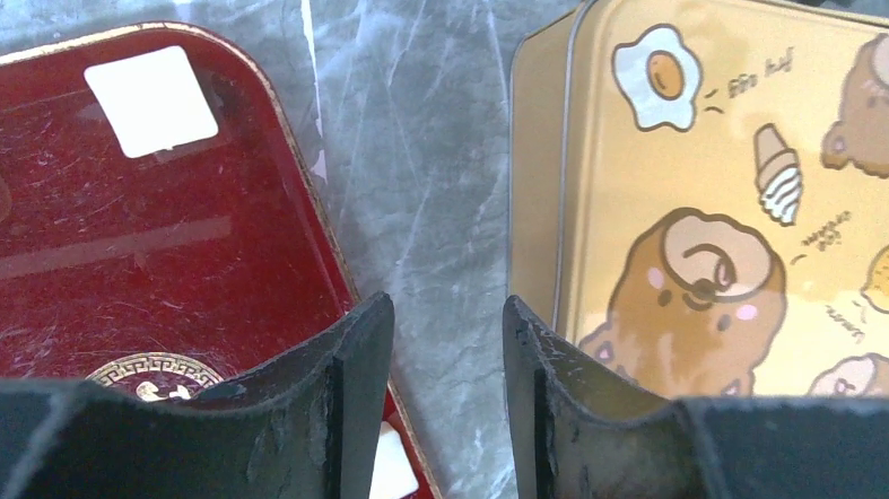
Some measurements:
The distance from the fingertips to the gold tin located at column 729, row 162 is 103 mm.
